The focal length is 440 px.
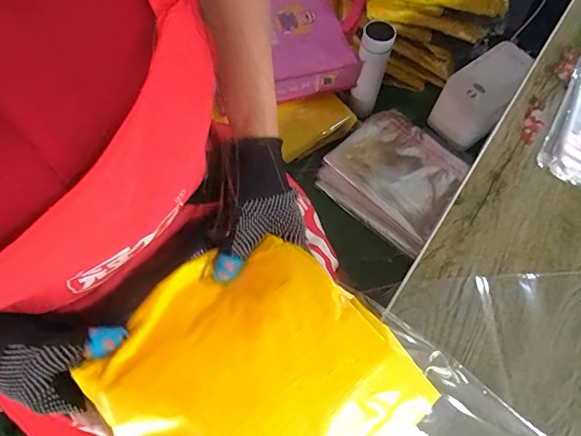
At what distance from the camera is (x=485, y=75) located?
944 mm

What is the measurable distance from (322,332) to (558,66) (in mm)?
454

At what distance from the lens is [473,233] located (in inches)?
16.74

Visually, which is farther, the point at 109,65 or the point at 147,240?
the point at 147,240

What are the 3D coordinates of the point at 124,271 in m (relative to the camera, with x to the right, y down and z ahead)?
(-0.138, 0.044, 0.365)

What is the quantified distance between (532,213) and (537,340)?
125 millimetres

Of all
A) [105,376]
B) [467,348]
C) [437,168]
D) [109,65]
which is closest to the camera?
[109,65]

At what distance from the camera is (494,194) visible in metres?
0.444

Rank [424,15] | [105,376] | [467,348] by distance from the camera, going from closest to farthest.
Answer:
1. [105,376]
2. [467,348]
3. [424,15]

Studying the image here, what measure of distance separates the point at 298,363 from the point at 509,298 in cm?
21.2

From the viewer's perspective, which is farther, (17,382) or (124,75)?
(17,382)

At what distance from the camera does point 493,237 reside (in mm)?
423

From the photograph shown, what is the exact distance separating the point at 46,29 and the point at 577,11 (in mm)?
642

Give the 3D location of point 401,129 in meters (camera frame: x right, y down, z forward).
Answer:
(0.249, -0.200, 0.992)

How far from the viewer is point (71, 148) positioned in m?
0.213

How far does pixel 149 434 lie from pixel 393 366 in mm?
169

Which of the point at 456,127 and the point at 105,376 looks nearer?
the point at 105,376

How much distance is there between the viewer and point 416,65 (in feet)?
3.500

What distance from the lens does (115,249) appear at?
315 mm

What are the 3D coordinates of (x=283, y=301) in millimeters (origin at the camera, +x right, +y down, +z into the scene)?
(-5, 62, 327)

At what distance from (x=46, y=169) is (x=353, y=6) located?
85.0cm

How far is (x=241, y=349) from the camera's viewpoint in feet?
1.002

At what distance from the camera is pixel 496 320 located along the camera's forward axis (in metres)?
0.381
